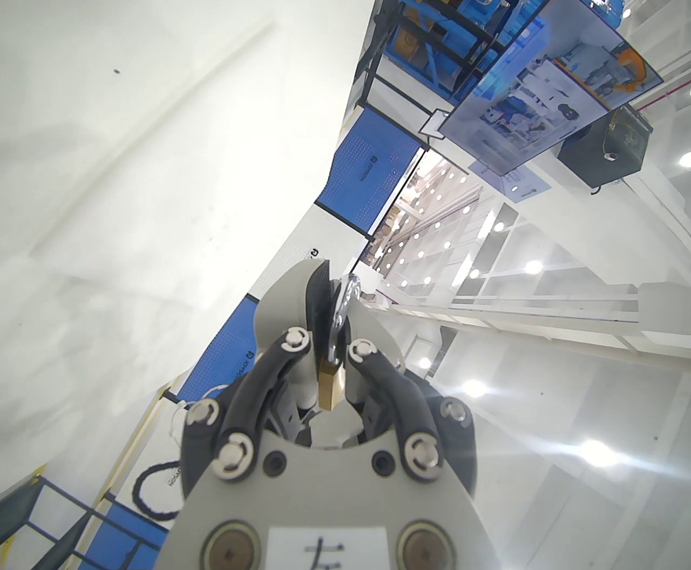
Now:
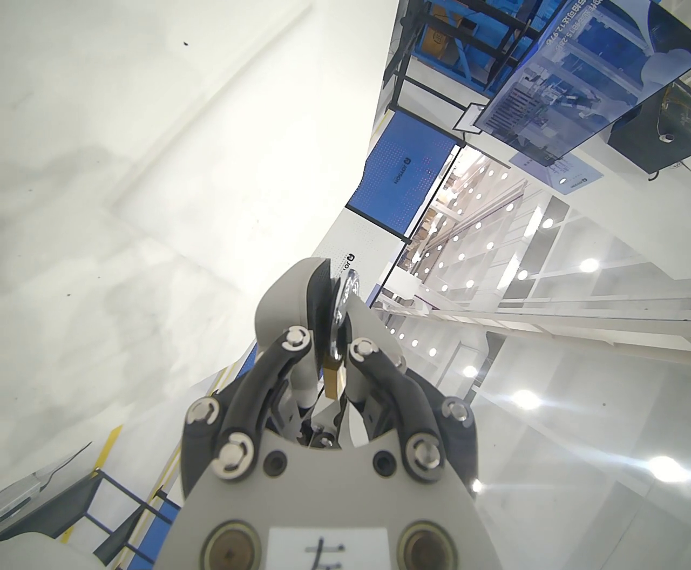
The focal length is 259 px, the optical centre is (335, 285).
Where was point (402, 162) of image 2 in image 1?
[369, 160]
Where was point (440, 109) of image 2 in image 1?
[407, 111]
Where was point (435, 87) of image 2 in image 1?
[404, 89]
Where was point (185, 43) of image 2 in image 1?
[117, 70]
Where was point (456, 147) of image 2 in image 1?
[421, 149]
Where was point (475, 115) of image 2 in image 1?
[439, 121]
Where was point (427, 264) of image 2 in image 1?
[389, 259]
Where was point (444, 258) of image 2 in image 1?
[405, 255]
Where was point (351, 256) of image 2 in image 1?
[314, 251]
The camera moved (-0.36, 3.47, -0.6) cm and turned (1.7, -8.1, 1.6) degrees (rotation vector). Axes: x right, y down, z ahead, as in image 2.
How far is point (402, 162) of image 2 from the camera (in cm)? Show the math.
In image 1: (369, 160)
Lens distortion: small
With the camera's turn undone = (369, 160) rotated by (-1.7, 8.1, -1.6) degrees = (403, 165)
Disparity in y = 165 − 162 = 3 px, too small to triangulate
Depth ≈ 323.1 cm
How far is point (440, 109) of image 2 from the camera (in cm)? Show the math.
In image 1: (407, 111)
Lens distortion: small
With the camera's turn undone = (407, 111) rotated by (-1.7, 8.1, -1.6) degrees = (441, 111)
Disparity in y = 111 − 109 = 2 px, too small to triangulate
Depth ≈ 301.7 cm
